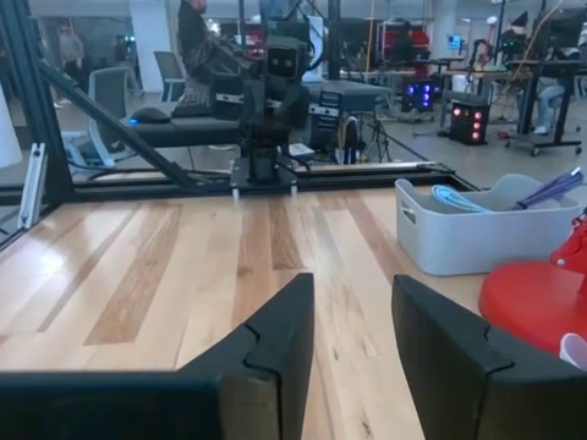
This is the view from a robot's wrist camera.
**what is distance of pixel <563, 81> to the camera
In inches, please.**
Around 175.9 inches.

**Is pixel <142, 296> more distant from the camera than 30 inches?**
no

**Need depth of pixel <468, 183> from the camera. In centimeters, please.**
Around 73.6 centimeters.

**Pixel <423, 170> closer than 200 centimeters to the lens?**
yes

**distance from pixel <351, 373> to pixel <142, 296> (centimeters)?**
About 24.7 centimeters apart.

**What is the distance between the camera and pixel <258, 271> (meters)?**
0.489 meters, roughly.

